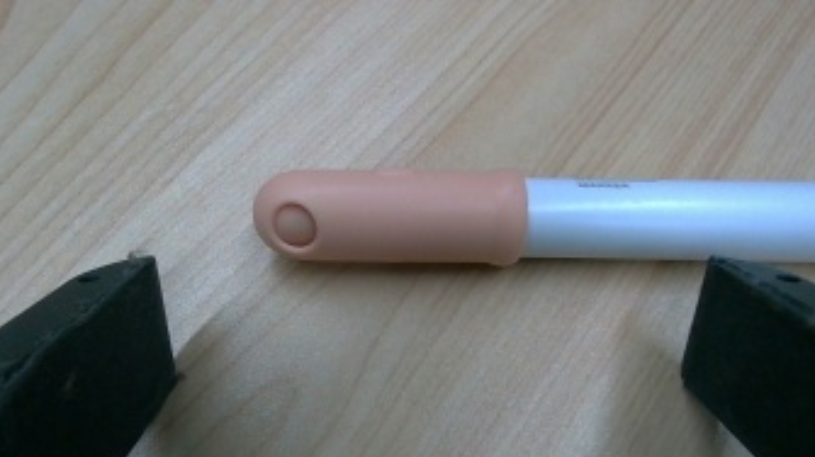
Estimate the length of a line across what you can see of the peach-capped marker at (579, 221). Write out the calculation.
True span ≈ 1.3 cm
Opposite edges: (579, 181), (579, 256)
Span in the image = 256 − 181 = 75 px
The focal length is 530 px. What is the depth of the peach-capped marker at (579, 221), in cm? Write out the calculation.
Depth = focal length × true span / span in the image = 530 × 1.3 / 75 = 9.2 cm
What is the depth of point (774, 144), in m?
0.11
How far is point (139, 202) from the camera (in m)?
0.11
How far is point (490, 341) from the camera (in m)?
0.10
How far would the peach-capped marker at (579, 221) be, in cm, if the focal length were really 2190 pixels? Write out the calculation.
Depth = focal length × true span / span in the image = 2190 × 1.3 / 75 = 38.0 cm
